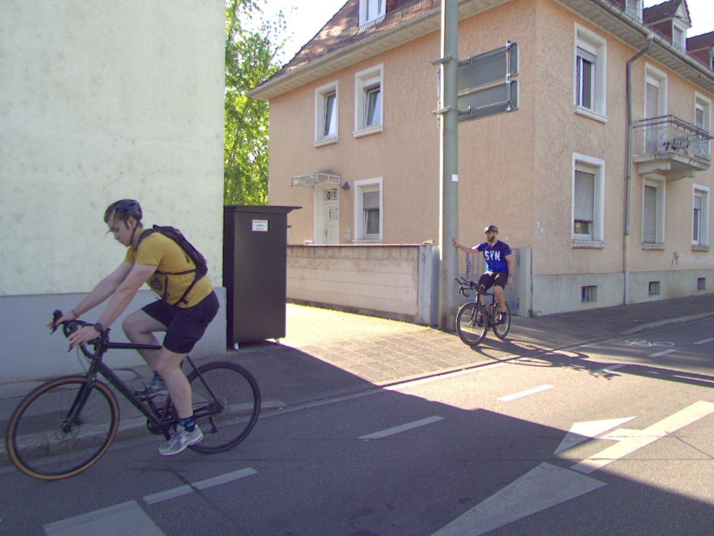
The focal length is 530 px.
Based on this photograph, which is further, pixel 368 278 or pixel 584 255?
pixel 584 255

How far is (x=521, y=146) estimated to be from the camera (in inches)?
485

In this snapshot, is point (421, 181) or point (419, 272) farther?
point (421, 181)

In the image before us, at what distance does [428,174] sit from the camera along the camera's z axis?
1453 centimetres

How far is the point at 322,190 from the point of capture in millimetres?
18541

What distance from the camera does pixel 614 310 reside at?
13009 mm

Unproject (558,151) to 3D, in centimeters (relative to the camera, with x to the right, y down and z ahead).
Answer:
(479, -265, 1262)

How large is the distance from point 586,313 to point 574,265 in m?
1.39

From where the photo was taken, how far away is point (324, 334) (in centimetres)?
870

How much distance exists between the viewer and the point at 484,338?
29.3 ft

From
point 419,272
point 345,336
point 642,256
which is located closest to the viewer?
point 345,336

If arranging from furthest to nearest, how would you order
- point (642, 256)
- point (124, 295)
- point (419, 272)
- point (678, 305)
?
point (642, 256) → point (678, 305) → point (419, 272) → point (124, 295)

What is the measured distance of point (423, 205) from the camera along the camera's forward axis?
1470 cm

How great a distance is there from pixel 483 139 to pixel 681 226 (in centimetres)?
906

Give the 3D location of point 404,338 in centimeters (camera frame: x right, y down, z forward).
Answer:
(76, 108, 860)

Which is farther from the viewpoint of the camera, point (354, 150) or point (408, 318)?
point (354, 150)

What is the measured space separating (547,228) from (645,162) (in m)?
5.49

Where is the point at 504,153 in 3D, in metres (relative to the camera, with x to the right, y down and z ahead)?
(3.50, -2.62, 12.66)

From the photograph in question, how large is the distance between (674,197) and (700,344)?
9.79 m

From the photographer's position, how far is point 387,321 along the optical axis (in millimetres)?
10137

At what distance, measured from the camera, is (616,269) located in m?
14.7

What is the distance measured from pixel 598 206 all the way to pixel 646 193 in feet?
8.83

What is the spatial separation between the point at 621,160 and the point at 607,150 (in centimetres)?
77
